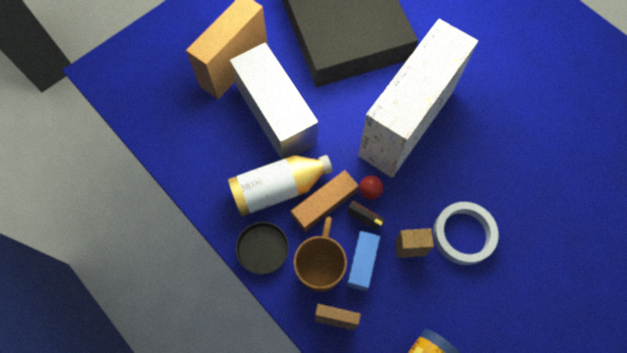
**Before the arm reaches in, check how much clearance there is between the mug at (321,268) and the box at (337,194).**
around 12 mm

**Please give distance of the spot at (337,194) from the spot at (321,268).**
around 122 mm

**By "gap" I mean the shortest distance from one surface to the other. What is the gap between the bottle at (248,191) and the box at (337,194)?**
around 9 mm

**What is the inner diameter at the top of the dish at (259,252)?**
around 82 mm

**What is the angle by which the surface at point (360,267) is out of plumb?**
around 90°

